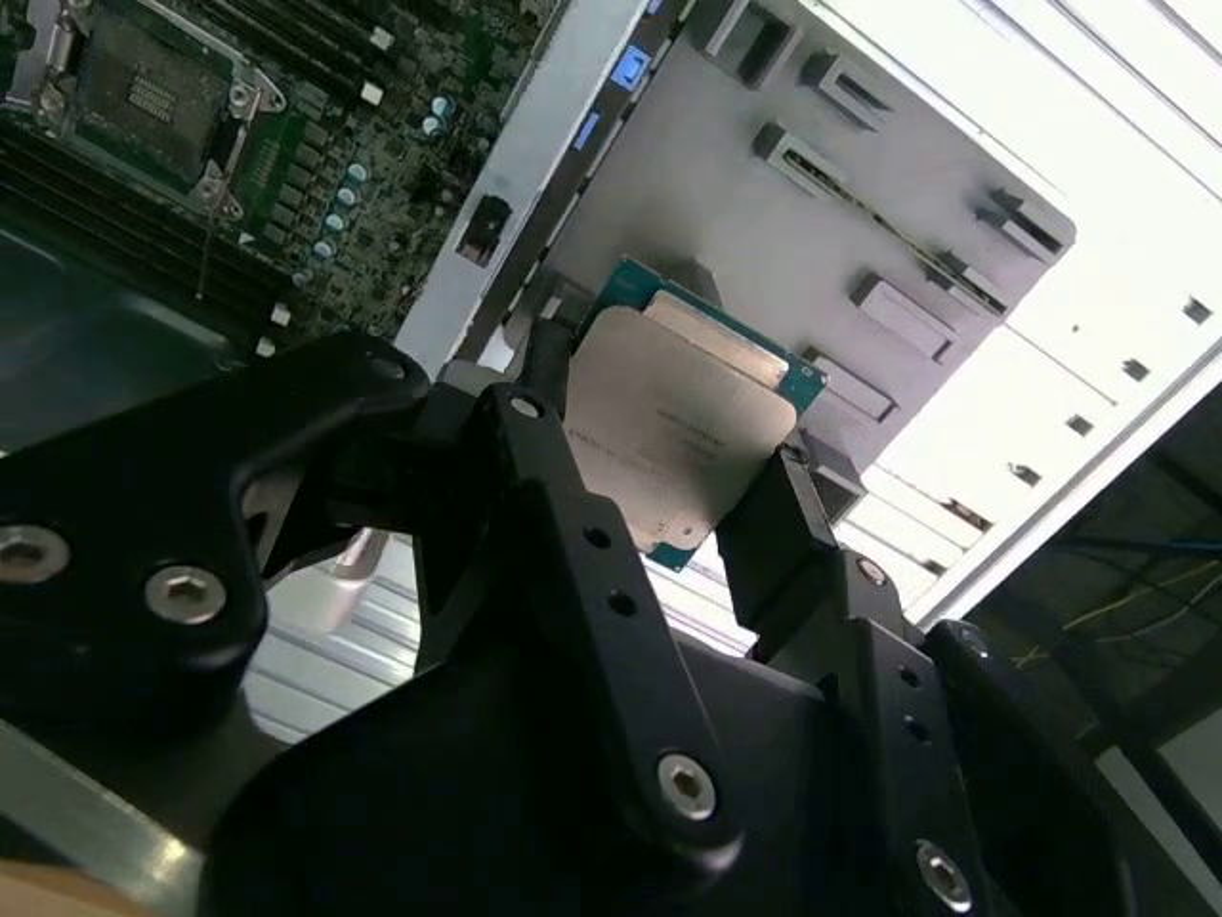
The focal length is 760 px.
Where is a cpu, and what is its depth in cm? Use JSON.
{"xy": [678, 430], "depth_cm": 14.0}
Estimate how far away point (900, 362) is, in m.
0.402
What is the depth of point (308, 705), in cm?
53.6
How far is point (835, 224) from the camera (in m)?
0.370
